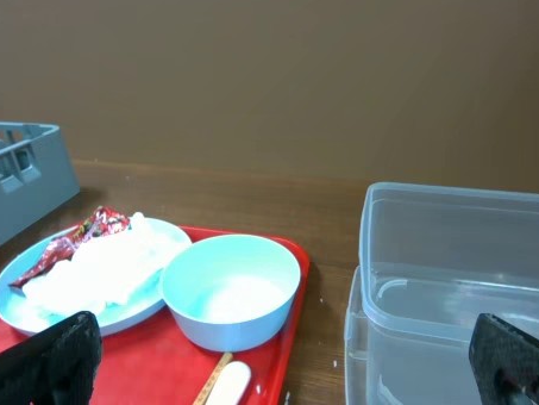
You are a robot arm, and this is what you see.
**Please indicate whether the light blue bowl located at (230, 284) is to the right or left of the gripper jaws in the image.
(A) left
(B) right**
(A)

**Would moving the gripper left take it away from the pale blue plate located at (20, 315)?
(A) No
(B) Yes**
(A)

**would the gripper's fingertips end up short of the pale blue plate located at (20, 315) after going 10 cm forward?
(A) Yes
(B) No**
(A)

